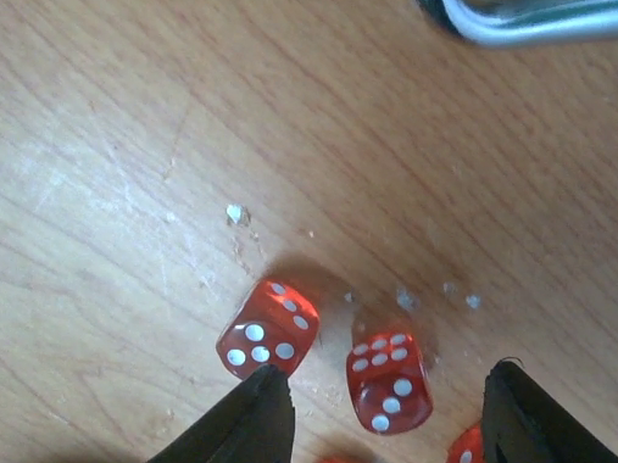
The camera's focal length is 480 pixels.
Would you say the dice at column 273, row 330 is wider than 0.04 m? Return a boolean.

False

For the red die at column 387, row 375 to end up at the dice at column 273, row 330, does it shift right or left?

left

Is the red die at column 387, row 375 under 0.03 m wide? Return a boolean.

True

